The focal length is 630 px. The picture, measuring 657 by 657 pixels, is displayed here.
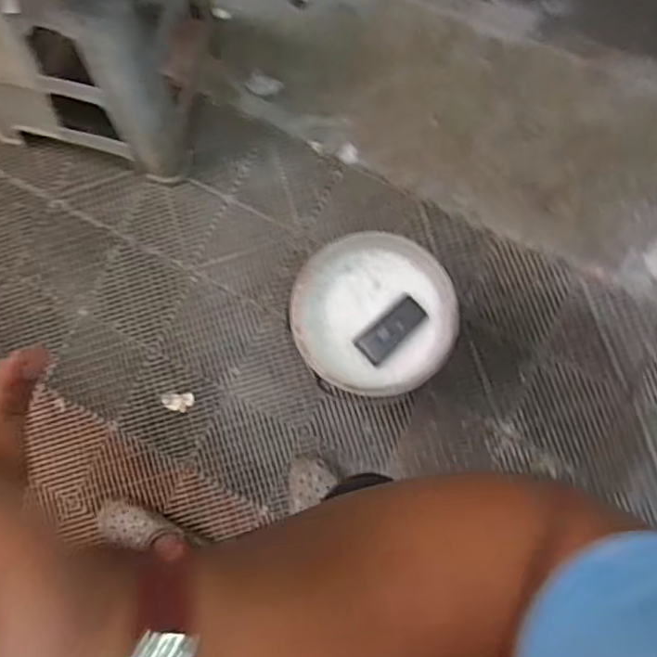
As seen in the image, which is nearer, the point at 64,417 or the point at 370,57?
the point at 64,417

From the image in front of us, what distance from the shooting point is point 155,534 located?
4.351ft

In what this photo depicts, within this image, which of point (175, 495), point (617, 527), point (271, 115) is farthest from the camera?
point (271, 115)

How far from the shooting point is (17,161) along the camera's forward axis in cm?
148.1

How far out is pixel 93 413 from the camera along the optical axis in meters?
1.421

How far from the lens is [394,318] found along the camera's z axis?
4.077ft

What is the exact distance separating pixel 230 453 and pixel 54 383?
1.478ft

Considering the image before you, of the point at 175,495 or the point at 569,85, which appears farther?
the point at 569,85

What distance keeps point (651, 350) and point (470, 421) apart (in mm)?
425

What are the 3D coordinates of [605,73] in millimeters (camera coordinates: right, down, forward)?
(629, -588, 1560)

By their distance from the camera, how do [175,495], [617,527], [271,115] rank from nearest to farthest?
1. [617,527]
2. [175,495]
3. [271,115]

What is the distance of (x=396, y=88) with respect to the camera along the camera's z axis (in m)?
1.582

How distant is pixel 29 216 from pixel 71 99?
13.63 inches

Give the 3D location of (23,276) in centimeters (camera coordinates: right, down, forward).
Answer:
(-74.3, -12.6, 144.8)

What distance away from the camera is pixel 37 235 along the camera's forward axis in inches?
57.58

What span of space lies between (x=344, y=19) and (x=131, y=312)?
2.882 ft

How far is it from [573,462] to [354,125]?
3.072 feet

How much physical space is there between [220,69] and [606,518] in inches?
57.23

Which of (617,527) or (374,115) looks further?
(374,115)

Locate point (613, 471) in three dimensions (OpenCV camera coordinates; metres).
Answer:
(0.617, 0.317, 1.474)

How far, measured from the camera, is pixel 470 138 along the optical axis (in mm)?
1560

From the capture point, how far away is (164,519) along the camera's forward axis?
54.22 inches

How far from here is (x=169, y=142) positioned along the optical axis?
1375 millimetres
